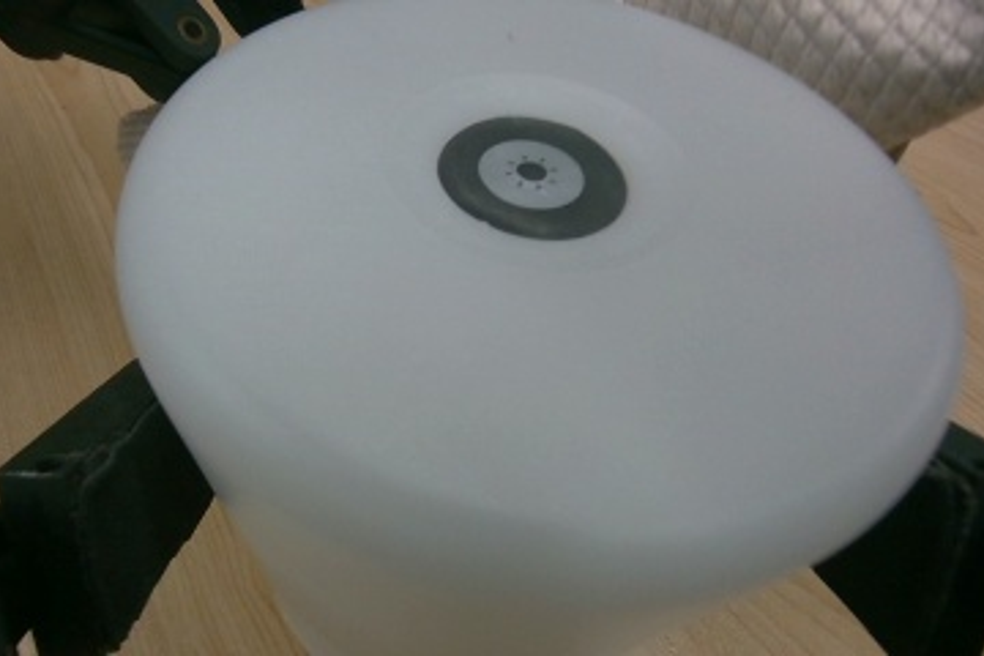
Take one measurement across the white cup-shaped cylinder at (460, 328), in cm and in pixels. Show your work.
True size ~ 8.3 cm
Edges: (132, 328), (960, 328)
Apparent size = 960 - 132 = 828 px
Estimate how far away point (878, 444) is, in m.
0.051
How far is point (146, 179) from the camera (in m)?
0.064
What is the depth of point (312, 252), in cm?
5.7
